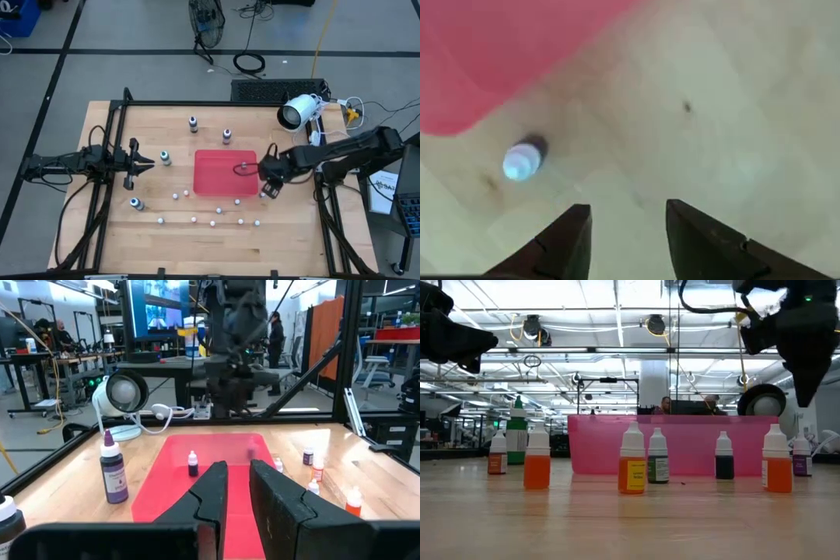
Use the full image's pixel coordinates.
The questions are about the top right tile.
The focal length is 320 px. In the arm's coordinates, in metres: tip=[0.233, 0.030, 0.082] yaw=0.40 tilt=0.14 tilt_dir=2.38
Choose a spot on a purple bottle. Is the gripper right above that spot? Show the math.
Purple bottle: pixel (524, 159)
Going straight down, the gripper lands at: (624, 154)
Offset right in the image ≈ -0.051 m
Offset up in the image ≈ 0.005 m
Image right, in the arm's axes = (cos(yaw), sin(yaw)) = (cos(0.40), sin(0.40)) = (0.921, 0.389)
Image up, in the arm's axes = (-sin(yaw), cos(yaw)) = (-0.389, 0.921)
Move = offset right × image right + offset up × image up = -0.051 × (0.921, 0.389) + 0.005 × (-0.389, 0.921) = (-0.049, -0.015) m
Target = tip + move = (0.233, 0.030) + (-0.049, -0.015) = (0.184, 0.015) m
Distance to move = √((-0.049)² + (-0.015)²) = 0.051 m
Lined up (within 0.02 m)? 0.051 ≥ 0.02, so no
